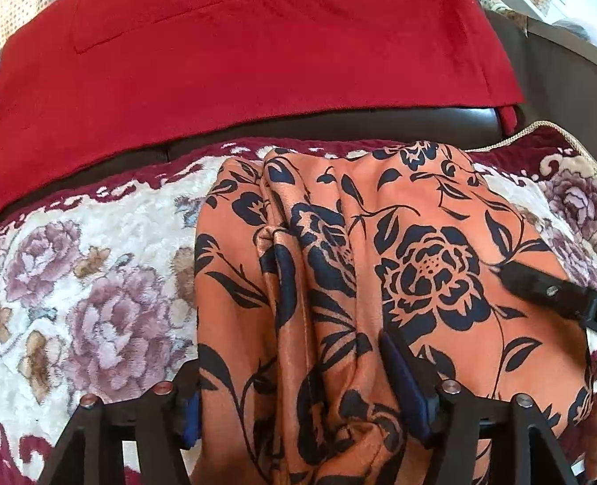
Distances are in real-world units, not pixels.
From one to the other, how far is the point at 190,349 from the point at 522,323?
205mm

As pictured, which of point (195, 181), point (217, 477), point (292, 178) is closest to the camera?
point (217, 477)

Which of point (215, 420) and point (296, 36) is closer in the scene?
point (215, 420)

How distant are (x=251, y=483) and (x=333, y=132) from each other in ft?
1.41

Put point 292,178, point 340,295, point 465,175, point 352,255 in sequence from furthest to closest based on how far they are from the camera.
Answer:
point 465,175 → point 292,178 → point 352,255 → point 340,295

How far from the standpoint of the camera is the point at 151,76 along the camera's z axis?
34.6 cm

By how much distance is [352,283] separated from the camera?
11.1 cm

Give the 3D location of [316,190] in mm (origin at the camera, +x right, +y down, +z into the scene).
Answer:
(11, -31, 162)

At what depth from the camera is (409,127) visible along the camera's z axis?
409mm

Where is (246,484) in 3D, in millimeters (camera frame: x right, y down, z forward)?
(-19, 82, 64)

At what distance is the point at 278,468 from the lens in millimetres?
68

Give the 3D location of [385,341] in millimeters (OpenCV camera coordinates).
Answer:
(34, 38, 96)

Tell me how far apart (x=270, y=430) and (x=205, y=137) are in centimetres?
41.3

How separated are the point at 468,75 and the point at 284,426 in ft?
1.97

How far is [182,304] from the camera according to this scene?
187 millimetres

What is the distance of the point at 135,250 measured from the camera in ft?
0.77

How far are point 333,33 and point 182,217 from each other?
0.38 m

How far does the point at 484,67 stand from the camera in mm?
369

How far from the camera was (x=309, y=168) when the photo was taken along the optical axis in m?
0.18

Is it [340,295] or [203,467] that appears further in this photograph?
[340,295]

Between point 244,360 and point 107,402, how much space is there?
5.81 inches

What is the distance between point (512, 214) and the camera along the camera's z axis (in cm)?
16.4

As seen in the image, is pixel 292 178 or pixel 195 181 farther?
pixel 195 181
